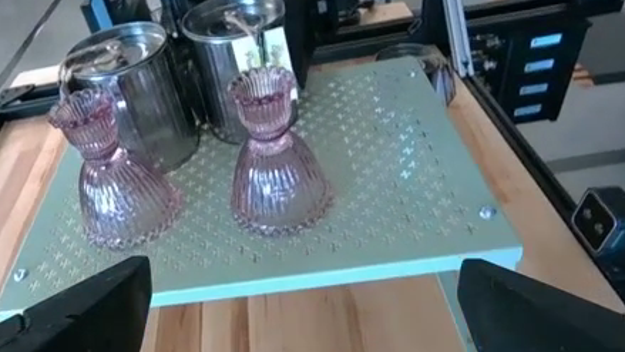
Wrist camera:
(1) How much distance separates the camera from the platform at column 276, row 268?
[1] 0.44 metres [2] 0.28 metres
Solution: [2] 0.28 metres
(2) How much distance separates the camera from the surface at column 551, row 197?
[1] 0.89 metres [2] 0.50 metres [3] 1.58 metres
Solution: [2] 0.50 metres
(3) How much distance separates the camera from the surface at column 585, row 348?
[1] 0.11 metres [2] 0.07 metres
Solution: [2] 0.07 metres
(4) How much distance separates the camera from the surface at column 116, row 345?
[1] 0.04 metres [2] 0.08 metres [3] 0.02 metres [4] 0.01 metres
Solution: [2] 0.08 metres
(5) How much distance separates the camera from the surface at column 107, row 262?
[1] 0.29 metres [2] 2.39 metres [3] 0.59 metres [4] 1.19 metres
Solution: [1] 0.29 metres
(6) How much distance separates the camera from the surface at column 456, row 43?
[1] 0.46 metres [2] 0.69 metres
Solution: [2] 0.69 metres
